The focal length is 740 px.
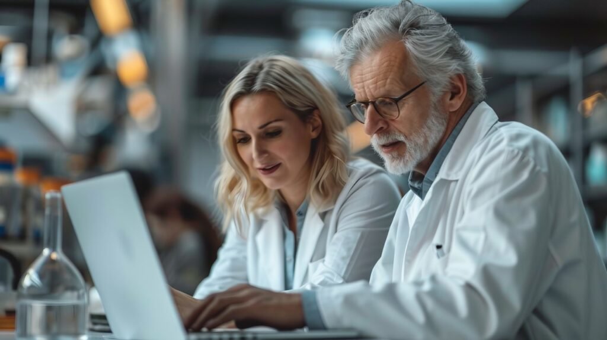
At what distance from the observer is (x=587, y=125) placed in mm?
5078

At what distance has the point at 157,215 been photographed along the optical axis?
5016 mm

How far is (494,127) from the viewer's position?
1.60m

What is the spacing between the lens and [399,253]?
1.78m

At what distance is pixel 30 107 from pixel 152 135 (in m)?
7.40

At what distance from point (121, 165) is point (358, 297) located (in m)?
6.44

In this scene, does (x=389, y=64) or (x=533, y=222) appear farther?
(x=389, y=64)

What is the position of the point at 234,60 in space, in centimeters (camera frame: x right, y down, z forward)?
(-94, -150, 1005)

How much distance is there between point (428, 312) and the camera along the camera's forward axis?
1.21 meters

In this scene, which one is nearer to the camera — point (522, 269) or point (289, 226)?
point (522, 269)

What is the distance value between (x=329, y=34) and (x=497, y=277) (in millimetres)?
6930

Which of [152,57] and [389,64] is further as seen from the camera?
[152,57]

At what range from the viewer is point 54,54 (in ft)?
16.0

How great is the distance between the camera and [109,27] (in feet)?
14.8

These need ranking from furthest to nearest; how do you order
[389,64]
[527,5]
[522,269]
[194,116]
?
[194,116] → [527,5] → [389,64] → [522,269]

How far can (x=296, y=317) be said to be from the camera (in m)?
1.24

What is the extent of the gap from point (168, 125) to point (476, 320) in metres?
7.45

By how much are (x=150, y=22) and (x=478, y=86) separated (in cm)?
612

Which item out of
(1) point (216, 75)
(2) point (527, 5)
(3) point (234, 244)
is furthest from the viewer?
(1) point (216, 75)

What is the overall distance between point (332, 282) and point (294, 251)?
1.08ft

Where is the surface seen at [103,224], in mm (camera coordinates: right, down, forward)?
(-324, 88, 1191)

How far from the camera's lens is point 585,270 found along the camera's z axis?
145cm

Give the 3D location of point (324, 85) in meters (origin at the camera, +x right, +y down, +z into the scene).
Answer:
(0.06, -0.26, 2.24)
